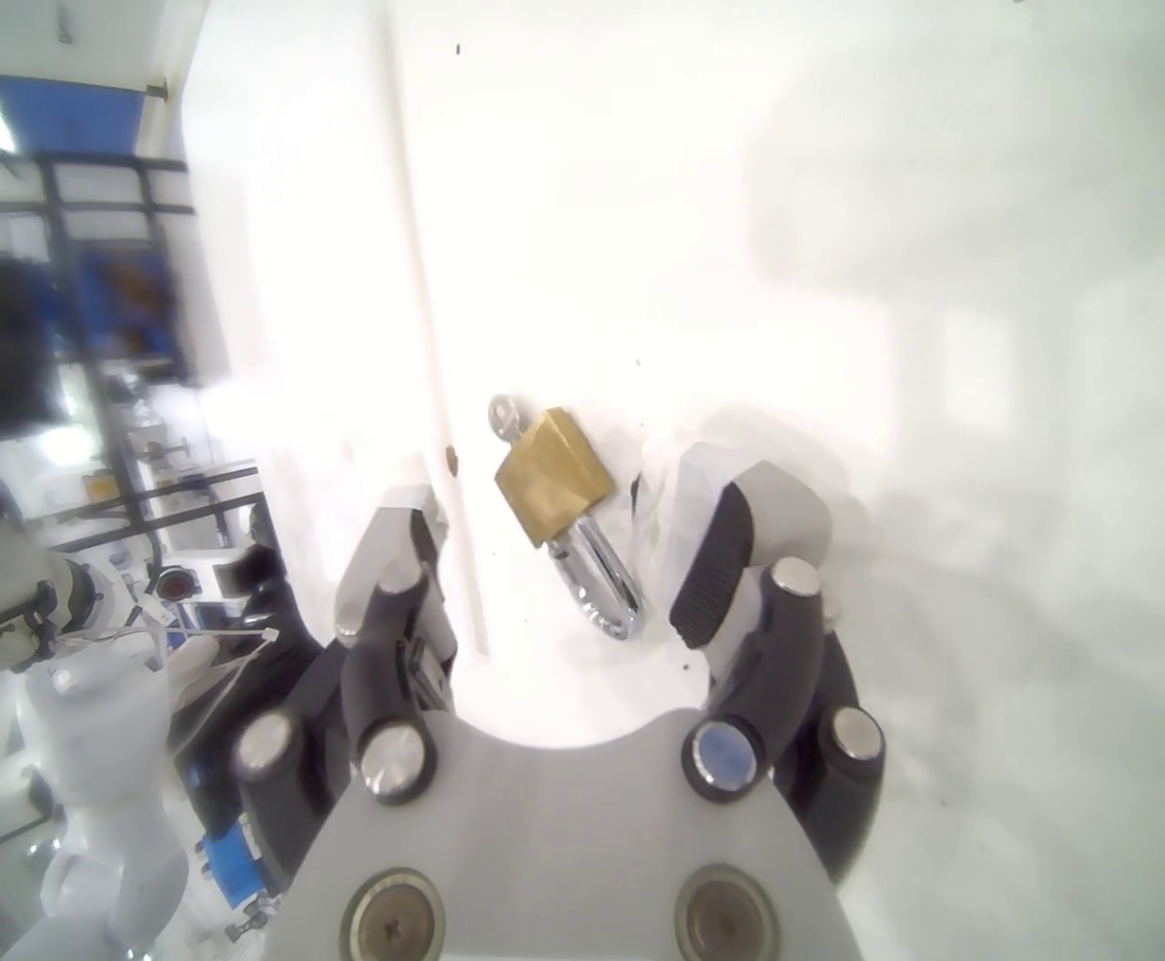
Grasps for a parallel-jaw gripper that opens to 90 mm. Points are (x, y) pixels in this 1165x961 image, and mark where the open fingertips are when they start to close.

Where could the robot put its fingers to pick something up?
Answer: [[517, 535], [616, 408]]

